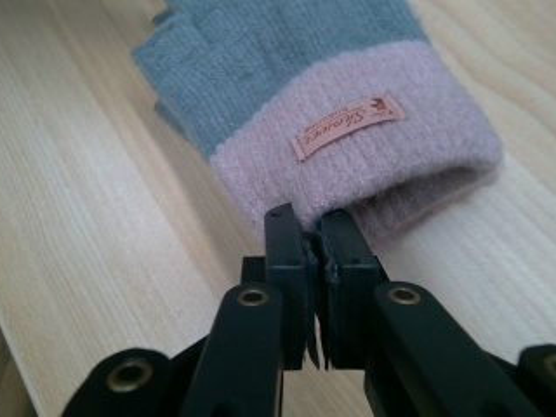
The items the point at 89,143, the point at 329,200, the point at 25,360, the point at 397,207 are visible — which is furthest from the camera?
the point at 89,143

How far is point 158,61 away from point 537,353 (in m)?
0.158

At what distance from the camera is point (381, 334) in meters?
0.067

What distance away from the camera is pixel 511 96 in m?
0.162

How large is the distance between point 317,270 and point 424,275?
3.01 inches

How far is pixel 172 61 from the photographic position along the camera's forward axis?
15.6 cm

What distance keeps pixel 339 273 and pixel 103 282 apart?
0.116 m

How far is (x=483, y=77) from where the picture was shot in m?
0.165

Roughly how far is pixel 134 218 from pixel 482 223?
0.142 m

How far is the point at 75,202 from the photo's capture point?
164 mm

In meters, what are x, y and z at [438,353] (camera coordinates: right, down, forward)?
(0.024, 0.021, 0.056)

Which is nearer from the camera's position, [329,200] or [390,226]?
[329,200]

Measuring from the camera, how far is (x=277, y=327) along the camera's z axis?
0.061 metres

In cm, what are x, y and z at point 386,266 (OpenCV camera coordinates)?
(4.2, 2.3, 14.7)

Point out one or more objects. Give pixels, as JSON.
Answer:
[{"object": "pink cuff", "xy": [357, 148]}]

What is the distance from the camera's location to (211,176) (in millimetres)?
162

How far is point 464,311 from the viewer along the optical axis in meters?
0.142

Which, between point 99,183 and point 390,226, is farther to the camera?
point 99,183
